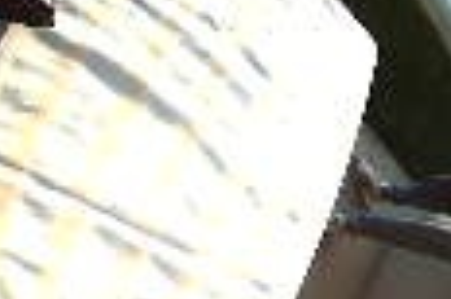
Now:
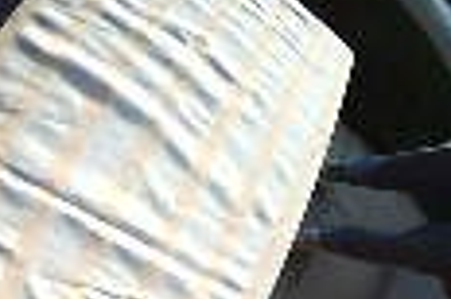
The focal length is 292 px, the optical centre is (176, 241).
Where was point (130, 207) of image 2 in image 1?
[165, 214]
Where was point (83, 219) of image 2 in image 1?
[116, 229]
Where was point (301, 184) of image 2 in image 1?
[330, 181]
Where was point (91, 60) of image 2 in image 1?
[121, 52]
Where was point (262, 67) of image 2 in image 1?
[295, 59]
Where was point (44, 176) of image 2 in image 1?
[73, 184]
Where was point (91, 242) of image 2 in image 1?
[125, 253]
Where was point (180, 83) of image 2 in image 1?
[215, 78]
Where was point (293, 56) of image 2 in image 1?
[323, 47]
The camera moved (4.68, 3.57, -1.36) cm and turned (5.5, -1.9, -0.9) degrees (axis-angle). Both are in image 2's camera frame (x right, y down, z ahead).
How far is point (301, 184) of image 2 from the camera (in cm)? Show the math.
Same point in image 1: (330, 181)
Lens distortion: too large to triangulate
Depth by eye ~ 35.8 cm
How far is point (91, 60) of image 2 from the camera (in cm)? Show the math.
Same point in image 1: (121, 52)
Lens distortion: too large to triangulate
Depth by eye ~ 26.4 cm
